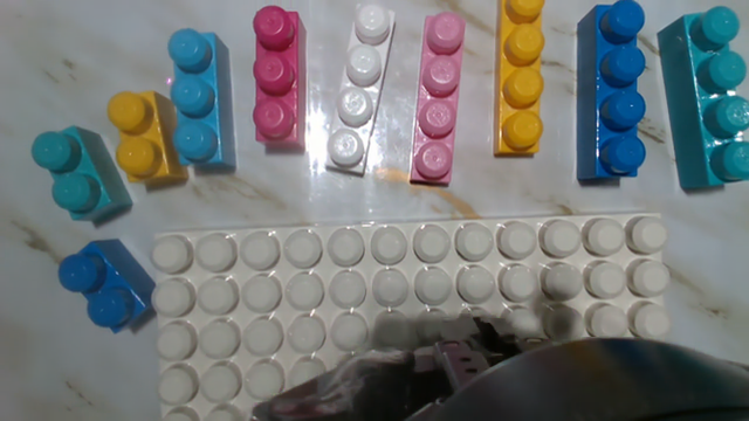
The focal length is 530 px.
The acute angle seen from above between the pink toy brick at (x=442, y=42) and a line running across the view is 84 degrees.
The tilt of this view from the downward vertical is 2 degrees.
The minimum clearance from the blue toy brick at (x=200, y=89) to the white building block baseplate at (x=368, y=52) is 70 millimeters.
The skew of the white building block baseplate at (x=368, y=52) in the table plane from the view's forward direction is 9 degrees.
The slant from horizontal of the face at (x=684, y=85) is 88 degrees.
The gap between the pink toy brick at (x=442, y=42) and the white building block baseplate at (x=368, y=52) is 23 millimeters.
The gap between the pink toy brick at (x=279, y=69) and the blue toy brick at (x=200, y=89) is 24 millimeters.
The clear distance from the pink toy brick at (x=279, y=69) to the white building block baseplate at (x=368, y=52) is 19 millimeters.
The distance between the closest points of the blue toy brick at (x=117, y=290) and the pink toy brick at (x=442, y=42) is 213 millimeters.
